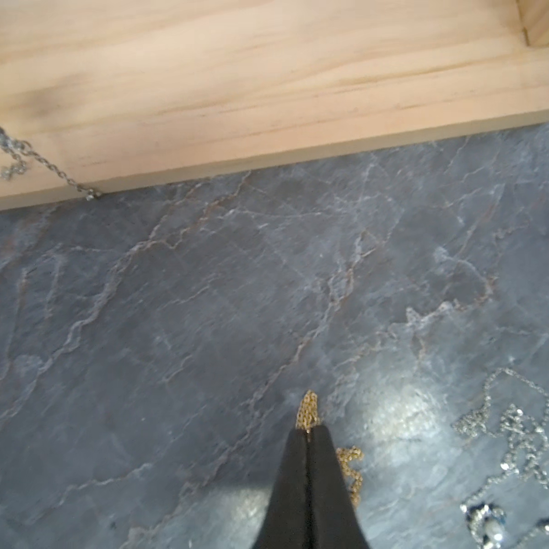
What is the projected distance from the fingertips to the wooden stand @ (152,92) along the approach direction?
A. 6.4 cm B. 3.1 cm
A.
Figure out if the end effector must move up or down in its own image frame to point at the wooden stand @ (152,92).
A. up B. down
A.
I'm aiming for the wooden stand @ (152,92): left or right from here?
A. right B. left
B.
